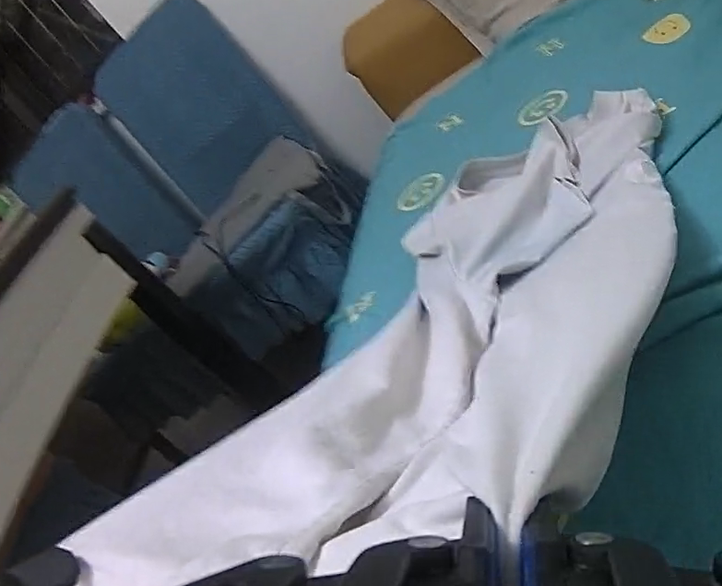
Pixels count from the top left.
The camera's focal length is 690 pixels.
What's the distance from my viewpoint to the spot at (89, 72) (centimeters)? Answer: About 168.3 cm
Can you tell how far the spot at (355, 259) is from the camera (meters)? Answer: About 0.940 m
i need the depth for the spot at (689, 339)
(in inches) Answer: About 16.1 in
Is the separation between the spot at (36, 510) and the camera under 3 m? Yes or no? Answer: Yes
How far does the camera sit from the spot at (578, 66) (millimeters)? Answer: About 877 mm
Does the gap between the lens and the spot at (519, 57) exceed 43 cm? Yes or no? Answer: Yes
